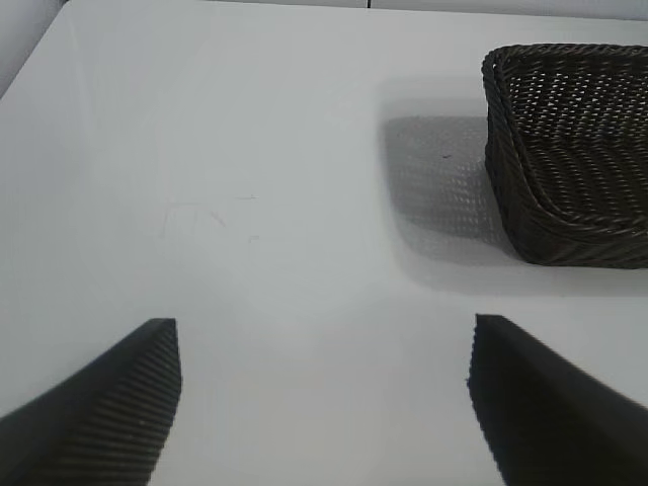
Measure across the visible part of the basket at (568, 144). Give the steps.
Physical size: about 18.8 cm
Edges: (564, 45), (564, 264)
Apparent size = 264 - 45 = 219 px
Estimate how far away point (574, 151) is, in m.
0.50
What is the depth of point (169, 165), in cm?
47.5
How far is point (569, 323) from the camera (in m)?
0.40
